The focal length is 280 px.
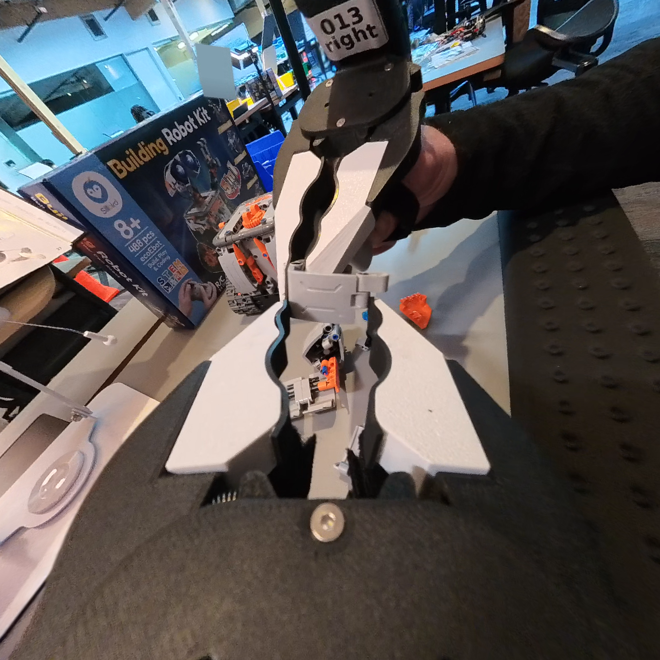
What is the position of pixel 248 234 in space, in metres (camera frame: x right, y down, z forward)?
(-0.085, -0.099, 0.287)

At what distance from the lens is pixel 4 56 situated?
4.517 meters

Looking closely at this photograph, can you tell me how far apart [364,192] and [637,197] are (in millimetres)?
1838

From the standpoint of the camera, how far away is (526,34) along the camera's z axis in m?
0.449

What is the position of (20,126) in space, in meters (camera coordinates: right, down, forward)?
(-5.484, -3.612, 4.911)

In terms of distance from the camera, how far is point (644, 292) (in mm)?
199

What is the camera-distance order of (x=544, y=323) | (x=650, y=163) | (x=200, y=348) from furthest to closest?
(x=200, y=348) → (x=650, y=163) → (x=544, y=323)

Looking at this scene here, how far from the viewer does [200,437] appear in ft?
0.223

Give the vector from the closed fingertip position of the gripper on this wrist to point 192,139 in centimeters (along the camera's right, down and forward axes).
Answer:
(-20.1, -26.2, 25.2)

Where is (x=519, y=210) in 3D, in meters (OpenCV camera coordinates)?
(0.207, -0.131, 0.303)

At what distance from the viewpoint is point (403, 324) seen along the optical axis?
0.111 meters

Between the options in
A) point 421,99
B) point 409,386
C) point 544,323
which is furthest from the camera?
point 544,323

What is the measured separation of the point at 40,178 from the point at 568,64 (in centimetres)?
71.5

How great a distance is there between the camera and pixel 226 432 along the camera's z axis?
69mm

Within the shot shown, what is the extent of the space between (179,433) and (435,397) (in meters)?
0.068

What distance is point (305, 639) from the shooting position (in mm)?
38

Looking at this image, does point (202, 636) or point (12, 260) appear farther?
point (12, 260)

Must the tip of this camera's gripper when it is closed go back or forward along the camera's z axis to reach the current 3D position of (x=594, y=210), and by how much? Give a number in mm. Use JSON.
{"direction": "forward", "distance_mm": 113}

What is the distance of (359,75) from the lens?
0.557ft

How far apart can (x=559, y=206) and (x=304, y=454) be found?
1.128 ft

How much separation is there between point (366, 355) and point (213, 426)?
0.216 m

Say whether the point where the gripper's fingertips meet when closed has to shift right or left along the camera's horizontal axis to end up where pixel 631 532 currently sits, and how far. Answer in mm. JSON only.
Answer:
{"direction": "right", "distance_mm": 141}

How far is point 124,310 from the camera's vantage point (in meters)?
0.563

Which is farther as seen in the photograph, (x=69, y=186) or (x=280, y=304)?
(x=69, y=186)

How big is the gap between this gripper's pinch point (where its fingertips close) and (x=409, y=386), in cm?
8.0

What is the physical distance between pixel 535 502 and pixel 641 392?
0.582 feet

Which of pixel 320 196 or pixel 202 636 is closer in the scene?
pixel 202 636
